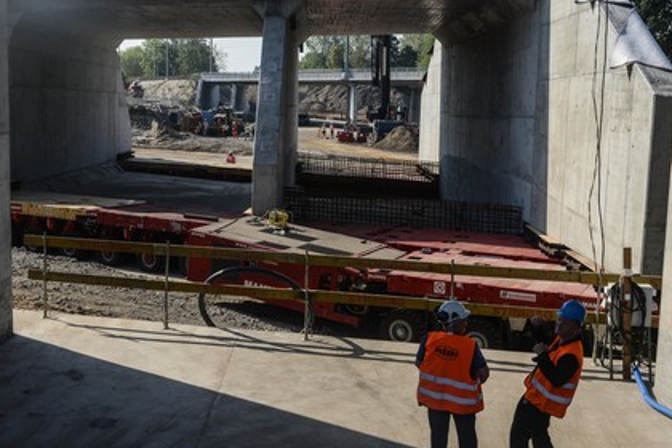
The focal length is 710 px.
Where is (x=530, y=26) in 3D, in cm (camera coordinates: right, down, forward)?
(475, -482, 1713)

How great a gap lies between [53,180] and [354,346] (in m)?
21.3

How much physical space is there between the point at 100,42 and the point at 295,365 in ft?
89.1

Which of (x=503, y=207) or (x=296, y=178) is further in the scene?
(x=296, y=178)

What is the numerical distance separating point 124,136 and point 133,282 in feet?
89.2

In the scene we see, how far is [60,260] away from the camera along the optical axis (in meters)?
18.3

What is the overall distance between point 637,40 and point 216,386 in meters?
8.60

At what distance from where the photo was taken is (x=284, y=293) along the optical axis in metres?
9.01

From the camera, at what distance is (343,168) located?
3147 cm

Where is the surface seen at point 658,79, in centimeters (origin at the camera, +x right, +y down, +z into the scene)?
(490, -220, 1065)

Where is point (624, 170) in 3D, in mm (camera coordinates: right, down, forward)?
(4636, -861, 11333)

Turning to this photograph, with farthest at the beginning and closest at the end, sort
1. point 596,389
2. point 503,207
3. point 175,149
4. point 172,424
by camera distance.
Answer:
1. point 175,149
2. point 503,207
3. point 596,389
4. point 172,424

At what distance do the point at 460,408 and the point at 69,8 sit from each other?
2254cm

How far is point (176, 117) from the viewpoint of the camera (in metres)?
62.4

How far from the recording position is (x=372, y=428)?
6.61 m

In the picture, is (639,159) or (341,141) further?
(341,141)

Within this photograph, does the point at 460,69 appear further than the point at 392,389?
Yes

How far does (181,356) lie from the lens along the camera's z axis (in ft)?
27.1

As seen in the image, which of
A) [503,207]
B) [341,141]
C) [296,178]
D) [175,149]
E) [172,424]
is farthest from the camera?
[341,141]

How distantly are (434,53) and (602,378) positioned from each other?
26625mm

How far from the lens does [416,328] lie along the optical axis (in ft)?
38.5

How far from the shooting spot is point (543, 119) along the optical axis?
622 inches

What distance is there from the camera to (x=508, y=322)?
36.0 ft
